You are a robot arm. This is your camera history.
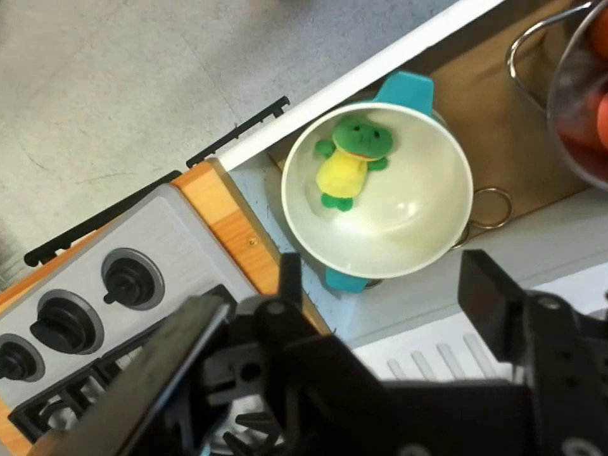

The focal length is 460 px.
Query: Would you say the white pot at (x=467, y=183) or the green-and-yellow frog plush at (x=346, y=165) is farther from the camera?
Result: green-and-yellow frog plush
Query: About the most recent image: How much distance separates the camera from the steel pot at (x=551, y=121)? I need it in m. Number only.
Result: 0.26
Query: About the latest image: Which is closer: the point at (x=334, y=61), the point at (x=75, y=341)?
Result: point at (x=75, y=341)
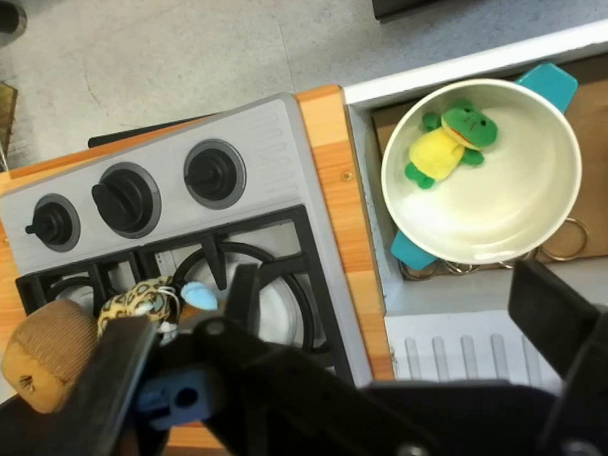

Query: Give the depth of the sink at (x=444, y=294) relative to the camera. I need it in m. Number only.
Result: 0.34
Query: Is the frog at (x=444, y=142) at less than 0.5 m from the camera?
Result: yep
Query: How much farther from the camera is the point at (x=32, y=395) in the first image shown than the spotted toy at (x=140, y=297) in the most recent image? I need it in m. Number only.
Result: 0.11
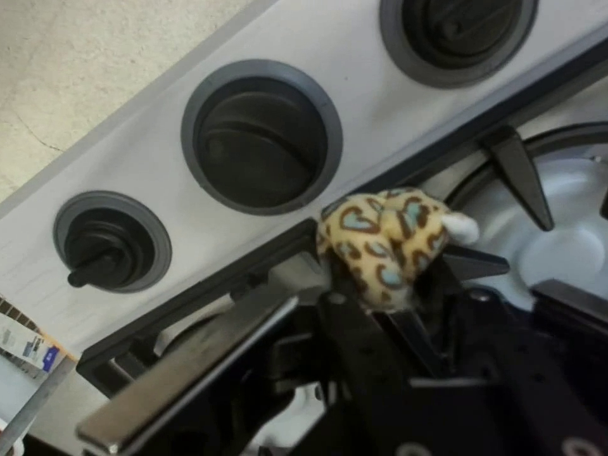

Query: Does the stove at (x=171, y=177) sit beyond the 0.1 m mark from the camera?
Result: yep
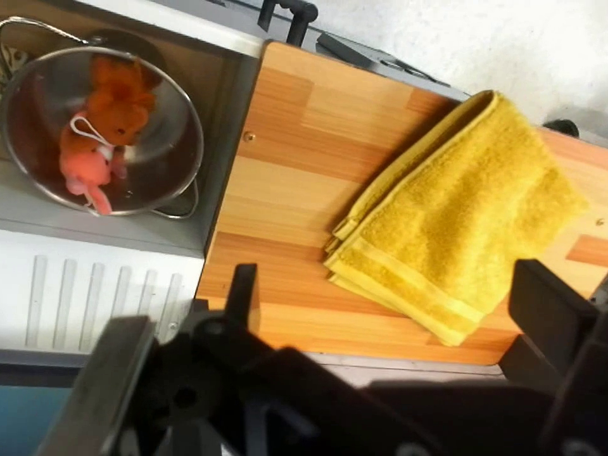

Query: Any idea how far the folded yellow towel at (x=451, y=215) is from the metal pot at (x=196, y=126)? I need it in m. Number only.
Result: 0.20
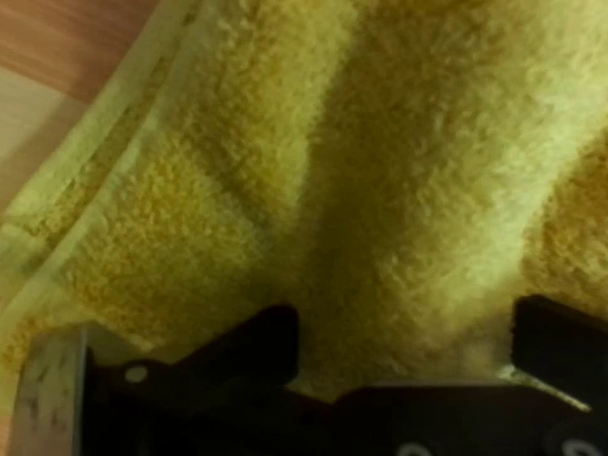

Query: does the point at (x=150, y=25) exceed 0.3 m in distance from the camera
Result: nope
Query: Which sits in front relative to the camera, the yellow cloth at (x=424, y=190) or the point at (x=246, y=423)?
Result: point at (x=246, y=423)
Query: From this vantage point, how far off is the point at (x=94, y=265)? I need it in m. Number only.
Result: 0.12
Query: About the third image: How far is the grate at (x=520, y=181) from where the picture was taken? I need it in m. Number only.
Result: 0.17
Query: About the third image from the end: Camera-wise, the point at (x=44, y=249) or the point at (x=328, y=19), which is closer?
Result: point at (x=328, y=19)
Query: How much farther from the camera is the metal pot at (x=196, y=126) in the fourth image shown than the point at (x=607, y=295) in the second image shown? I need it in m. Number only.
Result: 0.05
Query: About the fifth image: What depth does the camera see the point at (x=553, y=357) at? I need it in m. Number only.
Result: 0.12
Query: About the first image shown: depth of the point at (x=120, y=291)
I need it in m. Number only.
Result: 0.33
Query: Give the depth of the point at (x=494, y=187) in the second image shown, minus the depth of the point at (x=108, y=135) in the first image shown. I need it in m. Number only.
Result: -0.65
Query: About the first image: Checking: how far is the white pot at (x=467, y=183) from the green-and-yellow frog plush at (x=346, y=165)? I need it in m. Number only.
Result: 0.09
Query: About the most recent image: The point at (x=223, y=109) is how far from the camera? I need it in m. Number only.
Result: 0.11
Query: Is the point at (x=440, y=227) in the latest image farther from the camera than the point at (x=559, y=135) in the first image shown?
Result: nope
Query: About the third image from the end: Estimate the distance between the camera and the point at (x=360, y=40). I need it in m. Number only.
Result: 0.17
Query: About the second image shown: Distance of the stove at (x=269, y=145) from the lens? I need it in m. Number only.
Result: 0.31
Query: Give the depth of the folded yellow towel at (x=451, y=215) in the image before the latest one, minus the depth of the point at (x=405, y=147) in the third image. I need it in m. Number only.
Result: 0.16
